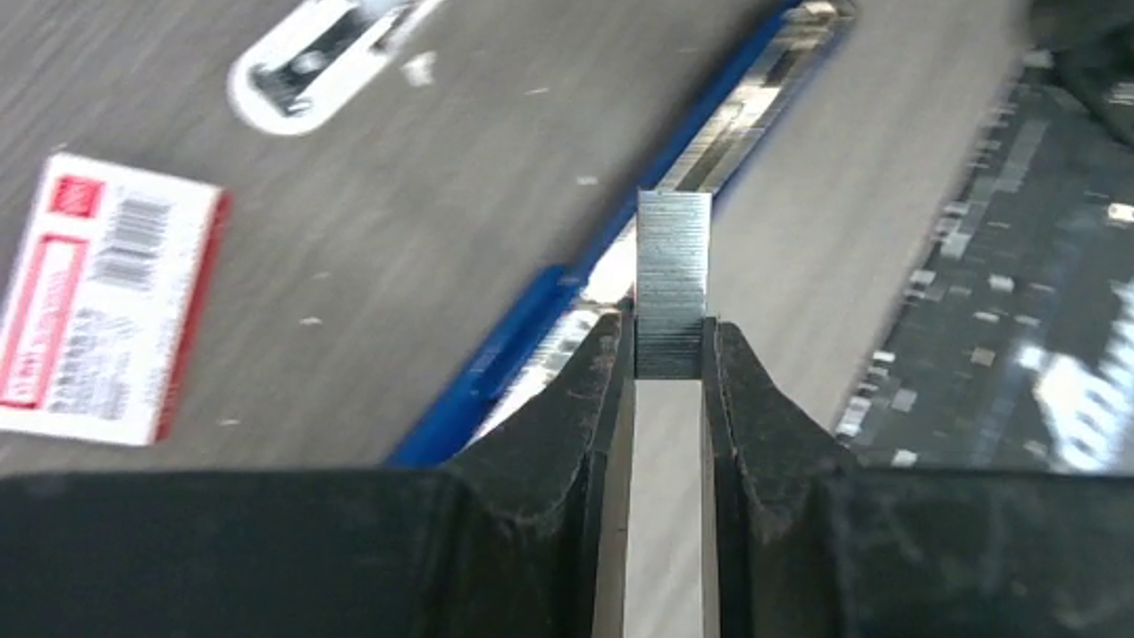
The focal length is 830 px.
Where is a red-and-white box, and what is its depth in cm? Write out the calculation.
Location: (106, 299)
Edges: (68, 438), (138, 170)
Apparent span = sqrt((138 - 68)^2 + (438 - 170)^2) = 277 px
Actual span: about 6.8 cm
Depth = focal length * actual span / apparent span = 830 * 6.8 / 277 = 20.4 cm
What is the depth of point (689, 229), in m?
0.143
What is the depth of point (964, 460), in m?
0.328
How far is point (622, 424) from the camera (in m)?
0.114
